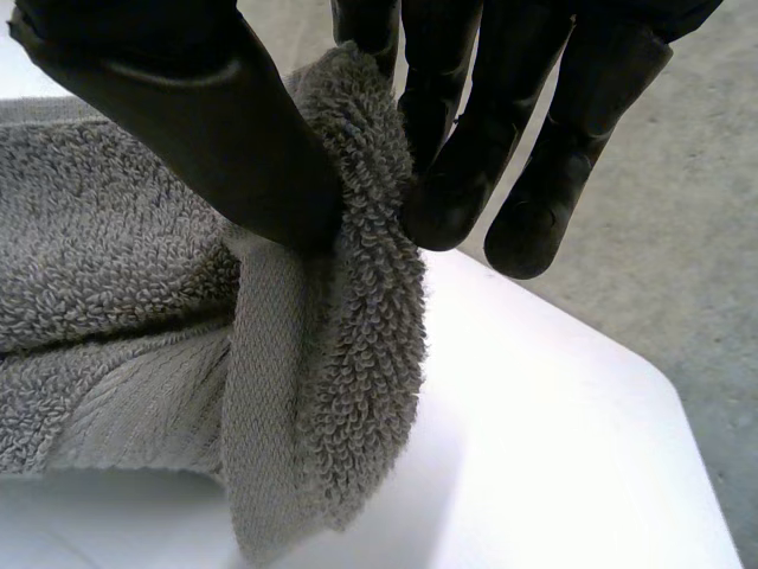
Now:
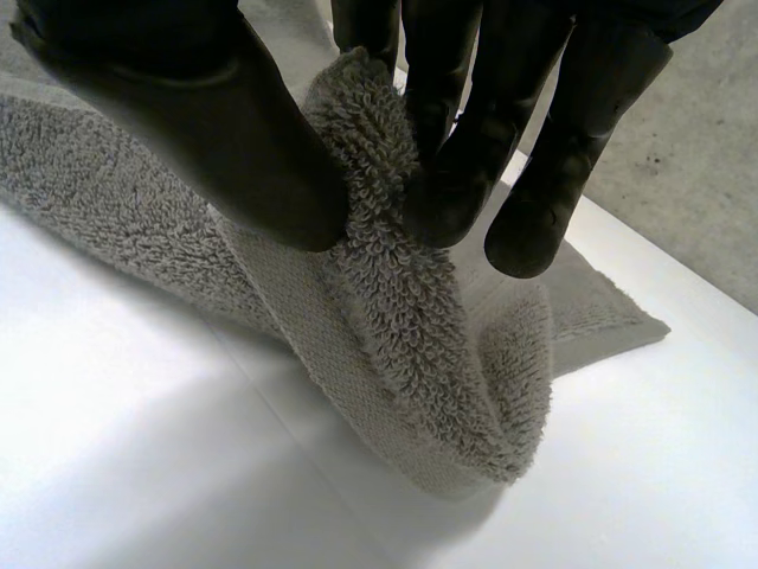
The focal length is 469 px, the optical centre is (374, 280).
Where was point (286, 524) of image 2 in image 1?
out of view
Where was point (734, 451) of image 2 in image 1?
[445, 387]
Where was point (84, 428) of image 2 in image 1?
out of view
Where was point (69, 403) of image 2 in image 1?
out of view
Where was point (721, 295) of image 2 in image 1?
[468, 261]
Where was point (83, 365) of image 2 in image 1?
out of view
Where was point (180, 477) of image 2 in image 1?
out of view
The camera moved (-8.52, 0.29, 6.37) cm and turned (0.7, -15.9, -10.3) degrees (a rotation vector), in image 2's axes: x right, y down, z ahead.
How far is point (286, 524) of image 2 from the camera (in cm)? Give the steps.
Same point in image 1: out of view, so can't triangulate
Estimated depth ≈ 14.8 cm
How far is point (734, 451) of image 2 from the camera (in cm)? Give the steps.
Same point in image 1: (445, 387)
Lens distortion: small
Corrected for the turn = (445, 387) rotated by (-0.7, 15.9, 10.3) degrees = (564, 426)
Shift in x = 564 − 734 = -170 px
Pixels from centre = 564 − 374 = 190 px
Depth = (focal length × move right − pixels from centre × move ahead) ÷ shift = (469 × (-8.52) − 190 × 6.37) ÷ (-170) = (-3995.88 − 1210.3) ÷ (-170) = -5206.18 ÷ (-170) = 30.6 cm
